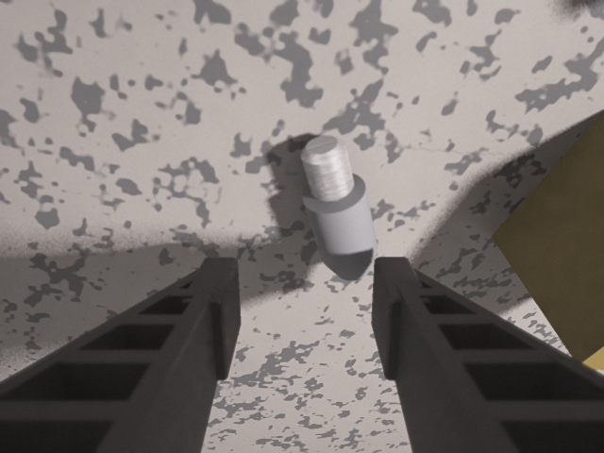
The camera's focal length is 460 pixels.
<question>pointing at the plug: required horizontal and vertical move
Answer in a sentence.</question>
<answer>Lining the jaws up with the plug requires a translation of 1 centimeter right and 2 centimeters up.</answer>
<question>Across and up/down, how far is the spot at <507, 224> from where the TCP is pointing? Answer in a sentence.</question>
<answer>The in-plane displacement between the gripper axis and the spot at <507, 224> amounts to 6 centimeters right and 1 centimeter up.</answer>
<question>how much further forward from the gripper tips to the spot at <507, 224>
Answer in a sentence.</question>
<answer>The gripper's remaining advance to be level with the spot at <507, 224> is 3 centimeters.</answer>
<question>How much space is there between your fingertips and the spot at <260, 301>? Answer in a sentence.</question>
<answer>From the fingertips, the distance to the spot at <260, 301> comes to 4 centimeters.</answer>
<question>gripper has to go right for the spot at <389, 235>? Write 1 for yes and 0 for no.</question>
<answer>1</answer>
